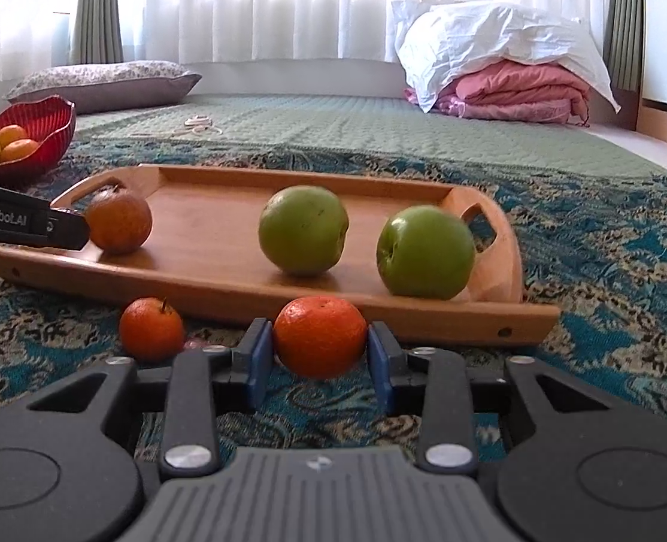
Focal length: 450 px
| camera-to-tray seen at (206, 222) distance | 0.373 m |
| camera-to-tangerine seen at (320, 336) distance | 0.131 m |
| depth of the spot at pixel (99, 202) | 0.289 m |
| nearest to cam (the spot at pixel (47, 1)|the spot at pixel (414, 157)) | The spot at pixel (414, 157) |
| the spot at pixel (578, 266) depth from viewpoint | 0.334 m |
